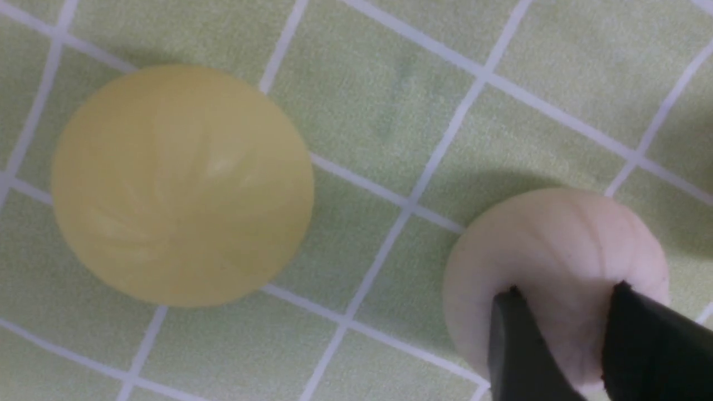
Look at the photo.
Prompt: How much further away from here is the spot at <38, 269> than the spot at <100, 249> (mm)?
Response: 37

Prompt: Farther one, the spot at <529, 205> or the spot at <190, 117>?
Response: spot at <529, 205>

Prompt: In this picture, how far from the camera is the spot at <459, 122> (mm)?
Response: 140

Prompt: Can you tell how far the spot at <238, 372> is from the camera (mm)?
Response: 156

